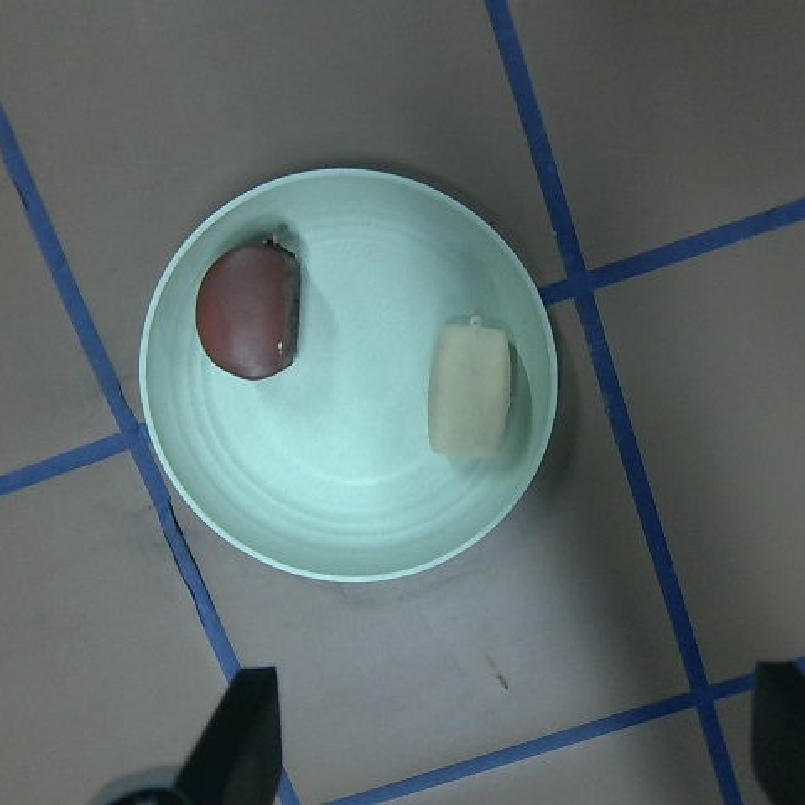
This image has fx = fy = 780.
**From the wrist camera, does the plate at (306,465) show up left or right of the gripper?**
Left.

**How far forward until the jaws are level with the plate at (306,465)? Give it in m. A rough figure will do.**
Around 0.24 m.

